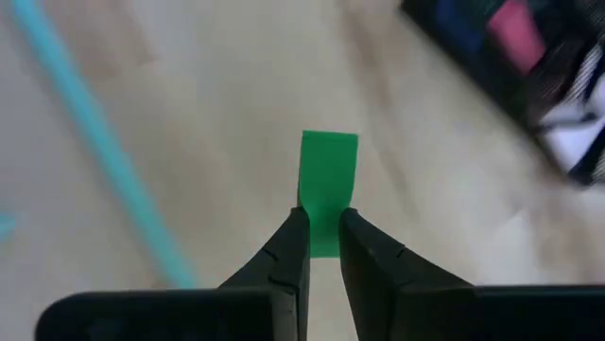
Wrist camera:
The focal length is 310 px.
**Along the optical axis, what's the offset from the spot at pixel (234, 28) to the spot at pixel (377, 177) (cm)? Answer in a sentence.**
From the viewpoint, the spot at pixel (377, 177) is farther than the spot at pixel (234, 28) by approximately 3.1 centimeters.

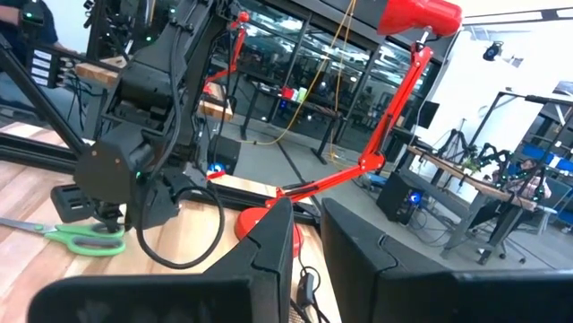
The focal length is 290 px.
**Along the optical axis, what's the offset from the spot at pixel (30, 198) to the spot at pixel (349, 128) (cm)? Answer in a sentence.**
From the viewpoint, the spot at pixel (349, 128) is farther than the spot at pixel (30, 198) by approximately 479.8 centimeters.

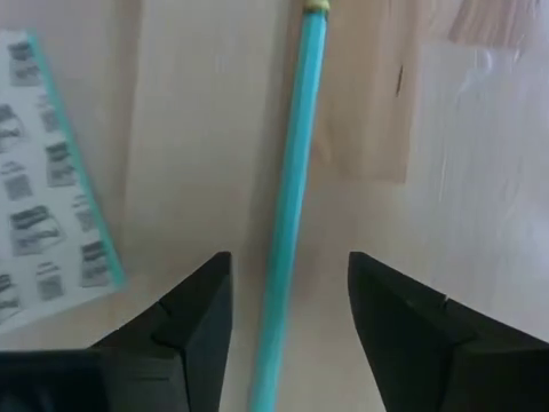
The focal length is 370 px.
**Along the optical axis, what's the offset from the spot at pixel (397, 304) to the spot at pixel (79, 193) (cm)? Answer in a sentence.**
From the viewpoint, the spot at pixel (79, 193) is farther than the spot at pixel (397, 304) by approximately 2.5 centimeters.

